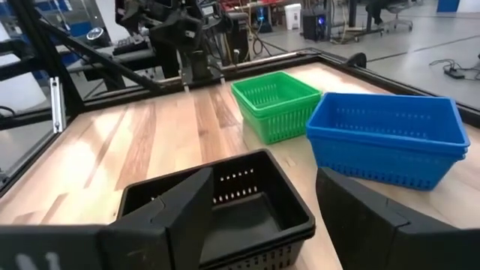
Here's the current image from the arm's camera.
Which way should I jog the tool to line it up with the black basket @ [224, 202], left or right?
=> Left.
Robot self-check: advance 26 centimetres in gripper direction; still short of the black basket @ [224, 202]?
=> No.
